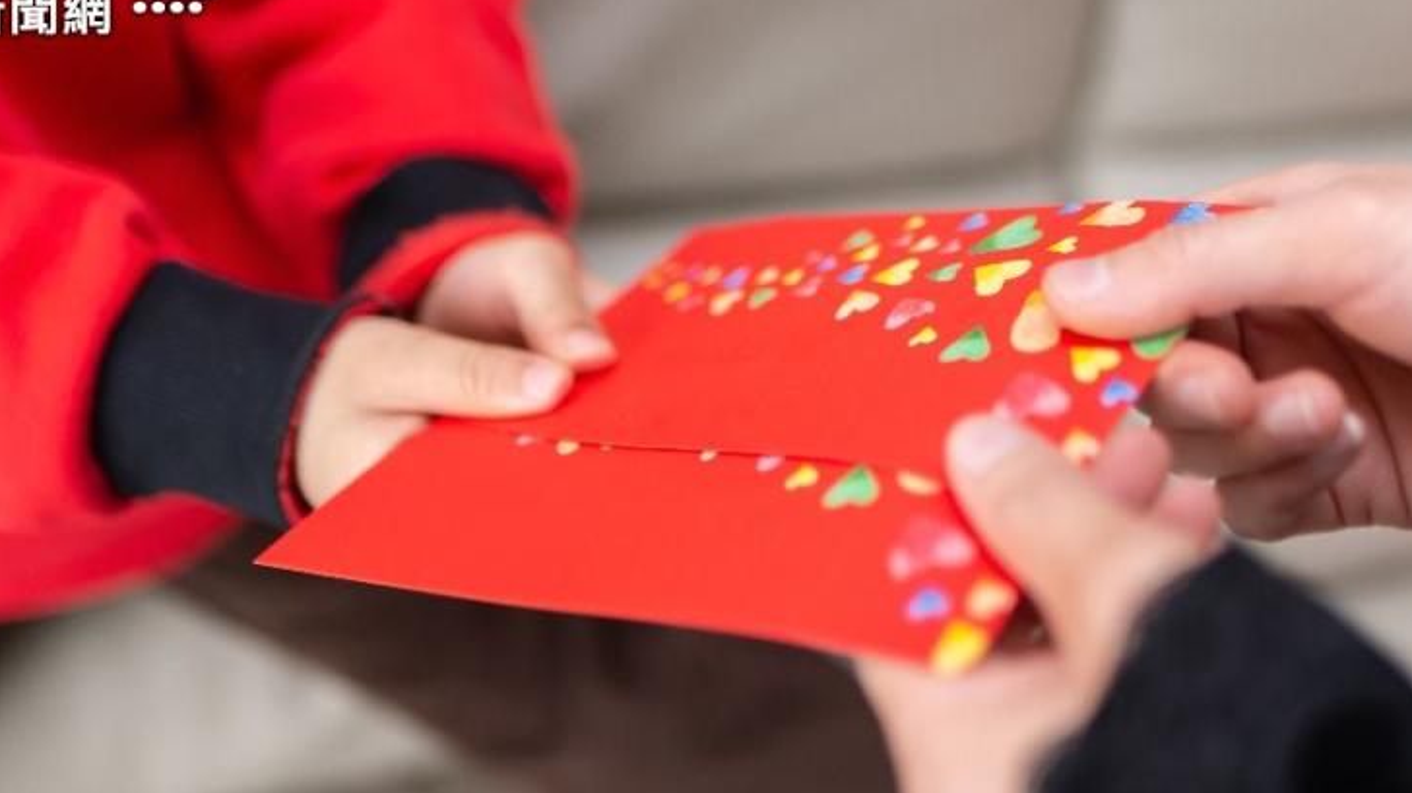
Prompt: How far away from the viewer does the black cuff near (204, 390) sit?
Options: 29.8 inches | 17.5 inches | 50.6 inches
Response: 17.5 inches

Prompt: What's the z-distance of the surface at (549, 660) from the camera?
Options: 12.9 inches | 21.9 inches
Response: 21.9 inches

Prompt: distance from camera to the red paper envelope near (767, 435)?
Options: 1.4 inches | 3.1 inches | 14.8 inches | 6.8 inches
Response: 14.8 inches

